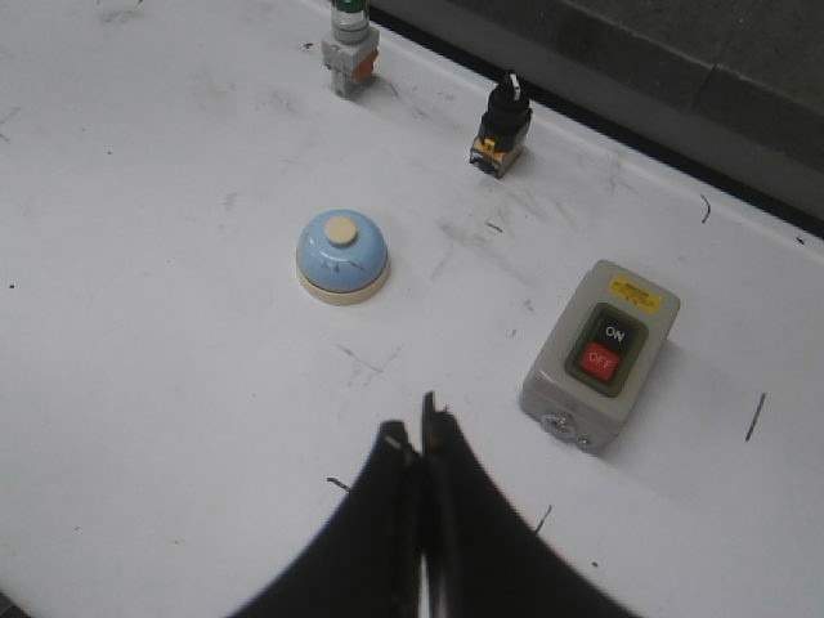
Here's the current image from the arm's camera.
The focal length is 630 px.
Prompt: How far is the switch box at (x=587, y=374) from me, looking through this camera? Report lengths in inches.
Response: approx. 13.6 in

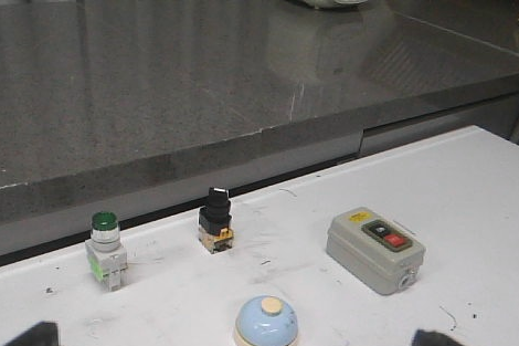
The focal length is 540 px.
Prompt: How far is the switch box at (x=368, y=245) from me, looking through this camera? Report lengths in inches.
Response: approx. 23.1 in

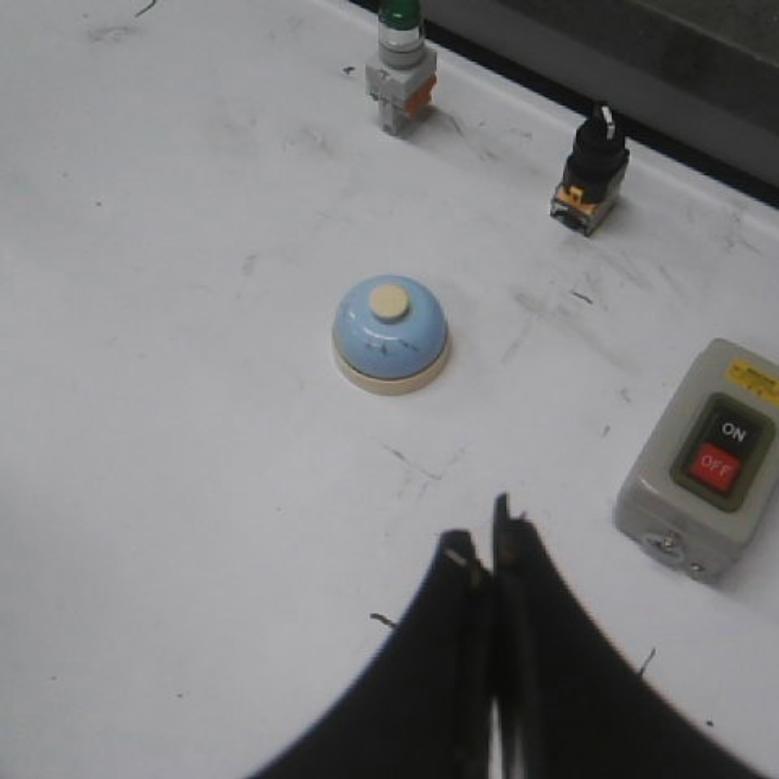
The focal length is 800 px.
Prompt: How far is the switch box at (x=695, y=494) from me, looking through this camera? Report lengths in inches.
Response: approx. 13.5 in

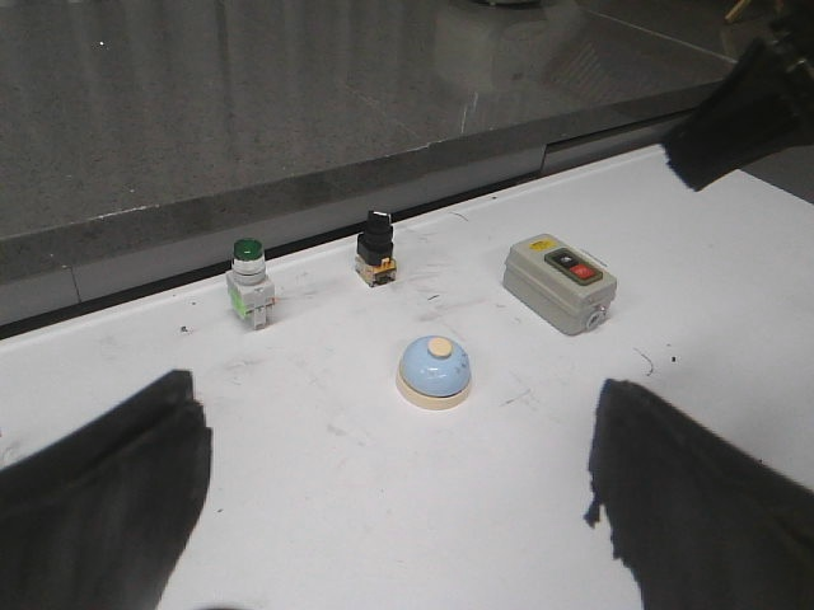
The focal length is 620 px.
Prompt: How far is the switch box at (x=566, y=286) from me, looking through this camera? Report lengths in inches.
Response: approx. 22.6 in

